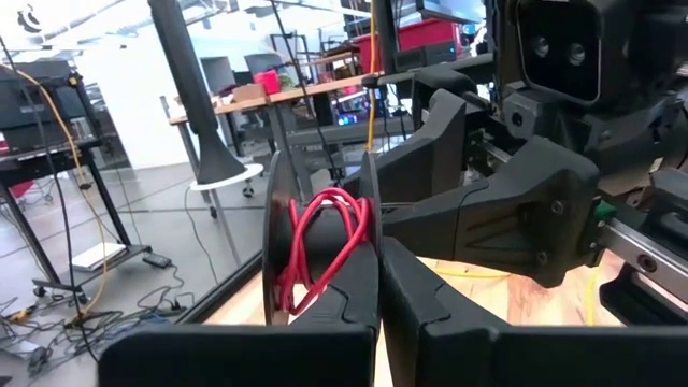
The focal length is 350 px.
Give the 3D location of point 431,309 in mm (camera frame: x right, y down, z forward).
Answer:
(16, 21, 64)

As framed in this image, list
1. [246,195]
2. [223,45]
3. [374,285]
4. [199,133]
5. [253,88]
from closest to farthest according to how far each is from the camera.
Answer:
1. [374,285]
2. [199,133]
3. [253,88]
4. [246,195]
5. [223,45]

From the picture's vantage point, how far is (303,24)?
192.85 inches

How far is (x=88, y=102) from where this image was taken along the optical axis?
2155 mm

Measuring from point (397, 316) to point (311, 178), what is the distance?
9.549ft

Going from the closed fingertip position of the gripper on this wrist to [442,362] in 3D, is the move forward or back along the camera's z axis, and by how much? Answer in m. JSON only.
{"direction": "back", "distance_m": 0.056}

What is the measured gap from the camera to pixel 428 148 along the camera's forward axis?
0.578 feet

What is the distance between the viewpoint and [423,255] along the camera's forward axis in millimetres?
142

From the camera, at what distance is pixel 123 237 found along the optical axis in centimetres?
259.5

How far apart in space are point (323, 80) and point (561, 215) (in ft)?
8.16

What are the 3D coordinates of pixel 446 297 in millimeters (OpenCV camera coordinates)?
(19, 20, 68)

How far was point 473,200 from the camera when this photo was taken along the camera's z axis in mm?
134

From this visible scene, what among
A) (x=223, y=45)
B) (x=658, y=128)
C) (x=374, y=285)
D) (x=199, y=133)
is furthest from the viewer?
(x=223, y=45)

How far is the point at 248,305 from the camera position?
46.9 cm

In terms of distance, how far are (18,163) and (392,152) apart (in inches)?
107.11

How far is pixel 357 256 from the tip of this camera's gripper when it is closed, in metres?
0.02

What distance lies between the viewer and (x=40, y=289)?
237.5 cm

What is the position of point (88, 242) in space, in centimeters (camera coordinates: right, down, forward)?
(-210.6, 37.1, 281.2)

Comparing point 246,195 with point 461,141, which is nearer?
point 461,141

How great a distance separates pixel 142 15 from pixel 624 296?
6171mm

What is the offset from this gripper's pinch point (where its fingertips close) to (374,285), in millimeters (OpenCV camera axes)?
(-4, 0, -35)

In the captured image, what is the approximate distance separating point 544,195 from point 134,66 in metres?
6.10

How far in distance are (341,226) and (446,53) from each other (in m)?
0.84

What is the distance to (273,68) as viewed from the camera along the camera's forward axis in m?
3.62

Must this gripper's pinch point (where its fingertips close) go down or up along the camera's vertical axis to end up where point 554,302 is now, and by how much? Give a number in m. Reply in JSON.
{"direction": "down", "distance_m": 0.089}

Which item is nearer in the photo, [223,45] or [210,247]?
[210,247]

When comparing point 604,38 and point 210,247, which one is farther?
point 210,247
